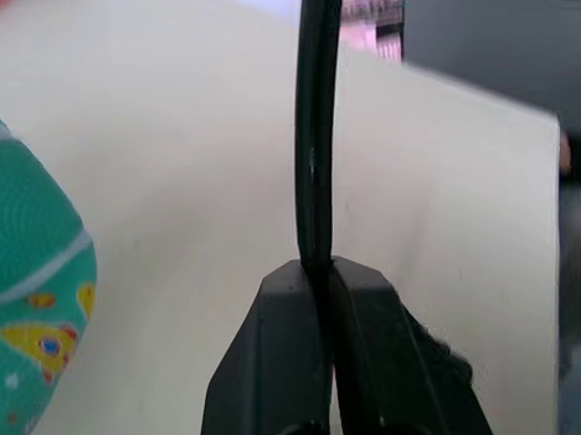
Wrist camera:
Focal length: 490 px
Of the two, the surface at x=32, y=284 and the surface at x=346, y=326, the farther is the surface at x=32, y=284.
The camera is separated from the thin black hose @ x=318, y=102 by 8 centimetres.
The surface at x=313, y=337 has a depth from the camera of 7 centimetres.
The z-distance from the camera to the surface at x=242, y=338 is 7 centimetres.
The vector from the surface at x=31, y=347 to the surface at x=32, y=284 has a length of 2 centimetres.
